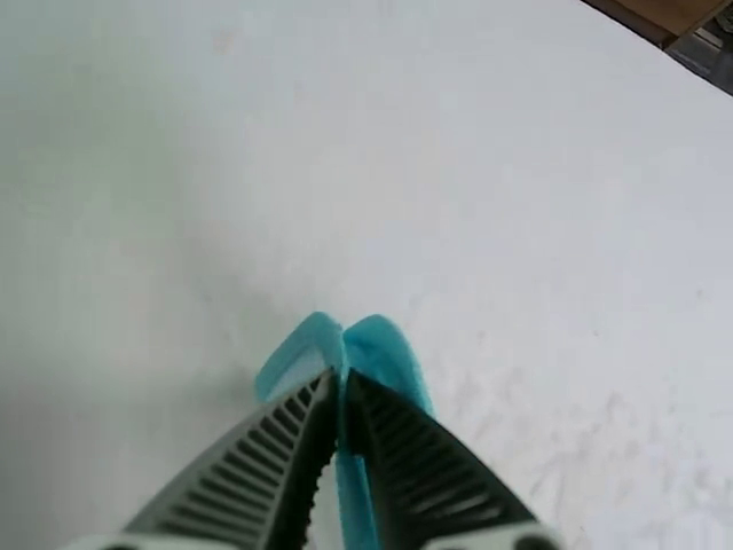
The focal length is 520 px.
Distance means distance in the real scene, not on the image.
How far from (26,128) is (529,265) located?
0.306 metres

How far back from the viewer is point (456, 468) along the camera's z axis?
9.6 centimetres

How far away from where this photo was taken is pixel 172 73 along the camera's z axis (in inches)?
12.08

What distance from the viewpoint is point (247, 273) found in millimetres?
301

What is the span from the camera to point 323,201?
31.1 centimetres

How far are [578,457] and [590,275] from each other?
113mm

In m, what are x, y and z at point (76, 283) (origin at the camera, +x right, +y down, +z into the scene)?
(-0.162, 0.005, 0.288)

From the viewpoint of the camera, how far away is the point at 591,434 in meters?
0.320

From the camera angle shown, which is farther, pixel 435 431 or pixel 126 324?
pixel 126 324

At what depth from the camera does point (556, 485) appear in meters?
0.314

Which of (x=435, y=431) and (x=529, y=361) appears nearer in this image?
(x=435, y=431)

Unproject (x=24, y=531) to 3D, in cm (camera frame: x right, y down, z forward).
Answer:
(-18.3, 13.6, 27.3)

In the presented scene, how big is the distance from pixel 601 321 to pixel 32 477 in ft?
1.117

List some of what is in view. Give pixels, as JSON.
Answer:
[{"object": "blue pouch", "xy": [385, 348]}]

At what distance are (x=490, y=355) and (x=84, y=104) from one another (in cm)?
28.0

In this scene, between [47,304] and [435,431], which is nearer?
[435,431]

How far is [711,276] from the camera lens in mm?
341

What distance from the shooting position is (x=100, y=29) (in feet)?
0.996
